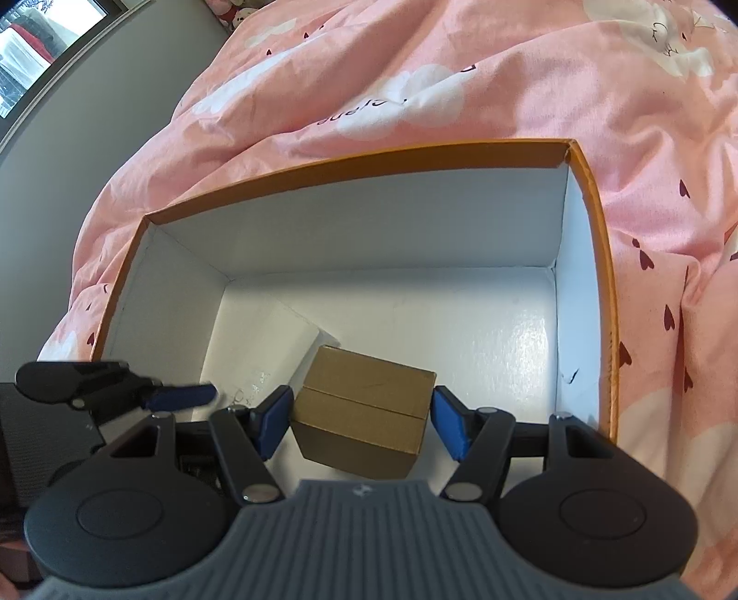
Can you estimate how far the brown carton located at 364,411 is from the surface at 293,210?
About 13.6 centimetres.
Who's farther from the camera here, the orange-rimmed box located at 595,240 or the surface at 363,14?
I'd go with the surface at 363,14.
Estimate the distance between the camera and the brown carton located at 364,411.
Depth: 12.6 centimetres.
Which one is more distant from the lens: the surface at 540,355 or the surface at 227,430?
The surface at 540,355 is more distant.
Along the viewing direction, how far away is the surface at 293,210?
Depth: 20.7 centimetres.
